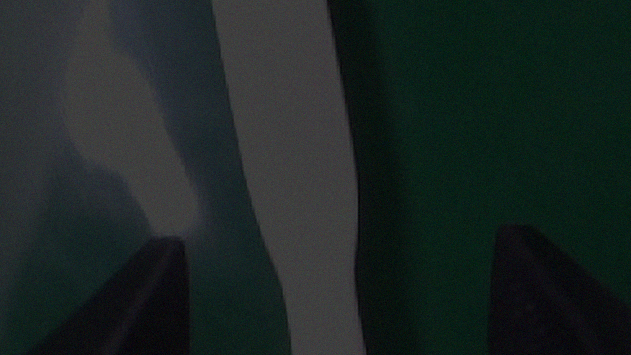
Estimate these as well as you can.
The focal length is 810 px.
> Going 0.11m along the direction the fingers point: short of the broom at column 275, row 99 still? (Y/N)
Y
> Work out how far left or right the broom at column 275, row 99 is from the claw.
left by 0.018m
